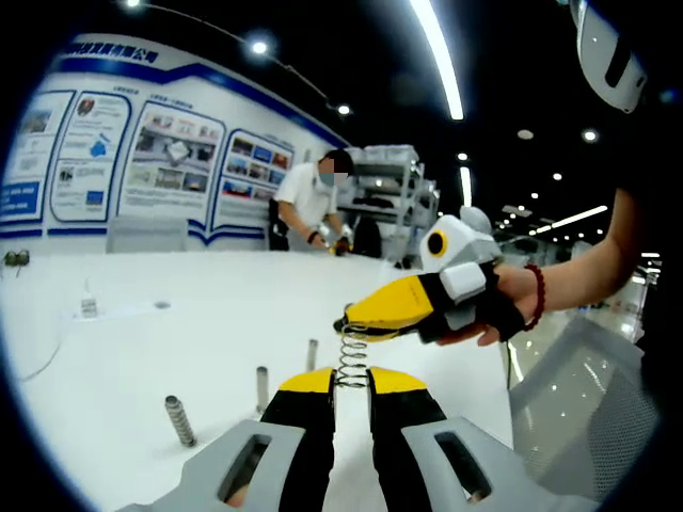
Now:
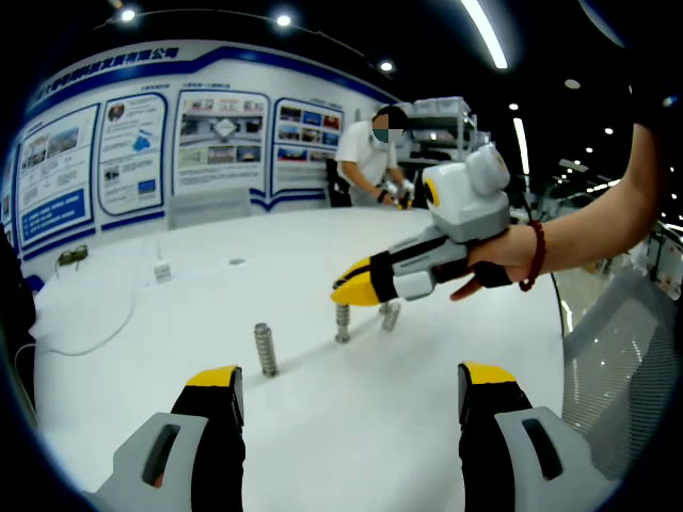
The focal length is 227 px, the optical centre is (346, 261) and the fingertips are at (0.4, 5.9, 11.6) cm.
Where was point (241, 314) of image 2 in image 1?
[159, 370]
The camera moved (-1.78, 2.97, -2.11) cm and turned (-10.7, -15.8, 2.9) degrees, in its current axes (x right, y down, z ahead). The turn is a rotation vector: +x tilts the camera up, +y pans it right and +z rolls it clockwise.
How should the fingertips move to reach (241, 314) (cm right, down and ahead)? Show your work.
In image 1: (159, 370)
Lens distortion: too large to triangulate
Depth ≈ 28.4 cm
Right of the camera ≈ -14.5 cm
Down from the camera ≈ 7.3 cm
From the fingertips = (right, down, depth) - fingertips = (-14.5, 7.3, 28.4) - (0.4, 5.9, 11.6) = (-14.9, 1.4, 16.8) cm
Between the fingers? no
